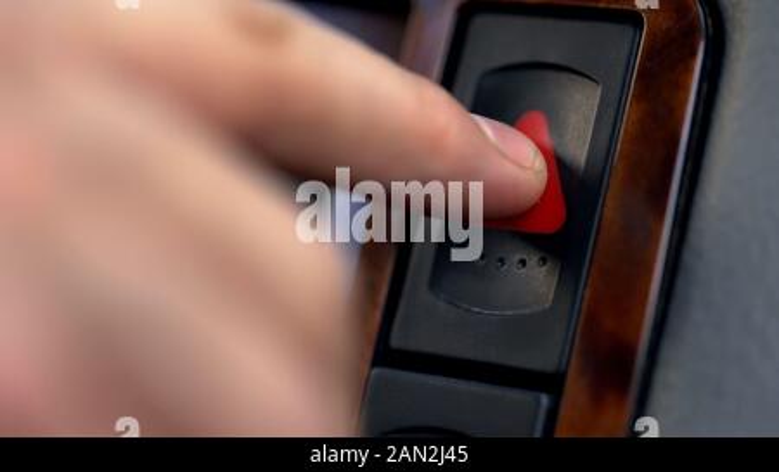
The black switch housing at [515, 263] is farther from the camera than the point at [225, 312] by 2.5 inches.
The z-distance from the camera to the point at [378, 398] is 9.3 inches.
The distance from the camera to the point at [582, 56] is 9.4 inches.
